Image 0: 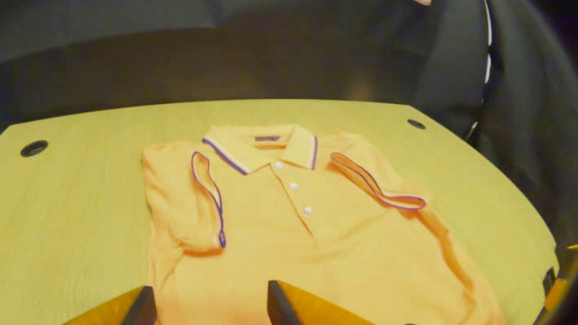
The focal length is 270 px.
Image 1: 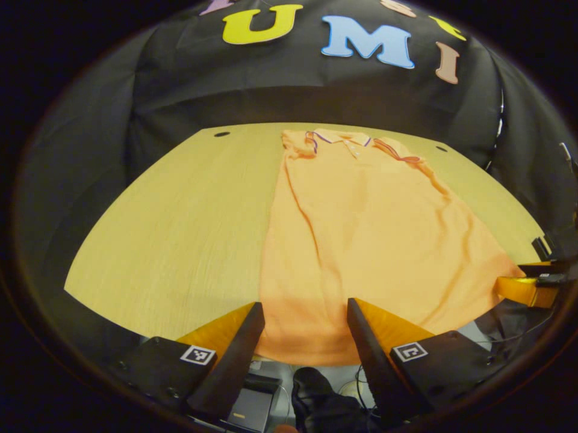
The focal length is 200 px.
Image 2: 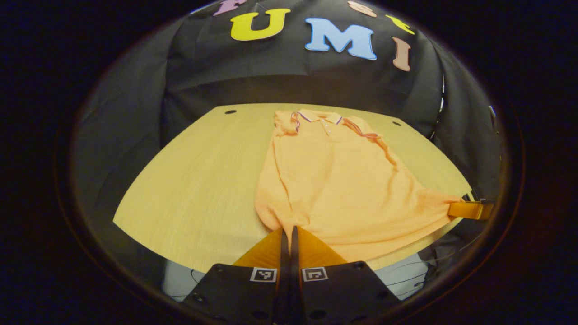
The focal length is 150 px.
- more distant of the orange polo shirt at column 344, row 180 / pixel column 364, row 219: orange polo shirt at column 344, row 180
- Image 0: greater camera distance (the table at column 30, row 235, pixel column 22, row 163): pixel column 22, row 163
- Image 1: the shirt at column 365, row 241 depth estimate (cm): 21.5
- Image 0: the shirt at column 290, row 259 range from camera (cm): 22.3
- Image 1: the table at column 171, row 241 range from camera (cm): 21.8
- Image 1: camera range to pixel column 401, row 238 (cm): 21.3
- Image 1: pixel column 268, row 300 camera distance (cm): 16.0
